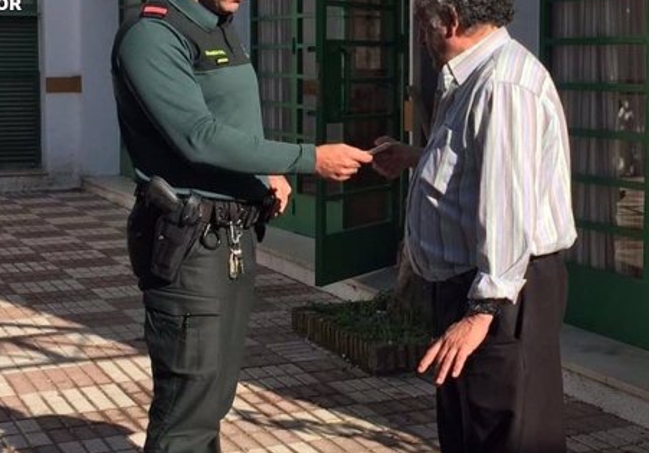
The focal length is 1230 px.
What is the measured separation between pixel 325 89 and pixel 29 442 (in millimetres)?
3032

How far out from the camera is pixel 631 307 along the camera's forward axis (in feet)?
21.0

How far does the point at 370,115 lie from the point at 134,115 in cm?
482

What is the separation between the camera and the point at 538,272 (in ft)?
11.1

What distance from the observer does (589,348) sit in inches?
248

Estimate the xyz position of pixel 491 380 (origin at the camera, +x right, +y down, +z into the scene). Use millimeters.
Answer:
(454, 419, 3365)

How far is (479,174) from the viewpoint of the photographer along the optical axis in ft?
10.6

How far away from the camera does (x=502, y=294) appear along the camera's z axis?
3180mm

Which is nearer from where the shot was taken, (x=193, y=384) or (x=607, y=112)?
(x=193, y=384)

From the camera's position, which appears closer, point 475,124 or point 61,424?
point 475,124

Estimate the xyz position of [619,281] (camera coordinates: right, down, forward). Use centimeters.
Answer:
(156, 29, 651)

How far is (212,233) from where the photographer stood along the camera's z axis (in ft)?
11.9

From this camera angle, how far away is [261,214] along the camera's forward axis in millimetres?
3799

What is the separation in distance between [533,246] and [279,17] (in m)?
7.69

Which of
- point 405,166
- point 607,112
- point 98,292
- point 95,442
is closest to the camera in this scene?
point 405,166

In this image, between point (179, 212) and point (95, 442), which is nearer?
point (179, 212)

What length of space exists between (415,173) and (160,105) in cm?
74

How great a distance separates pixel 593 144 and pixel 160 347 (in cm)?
378

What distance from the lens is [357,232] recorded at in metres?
8.05

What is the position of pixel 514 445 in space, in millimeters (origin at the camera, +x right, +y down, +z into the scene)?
(518, 596, 3372)

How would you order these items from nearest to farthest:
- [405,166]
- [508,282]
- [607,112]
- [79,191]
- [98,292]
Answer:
[508,282] → [405,166] → [607,112] → [98,292] → [79,191]

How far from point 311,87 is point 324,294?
7.70 feet

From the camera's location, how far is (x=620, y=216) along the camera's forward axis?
6.57m
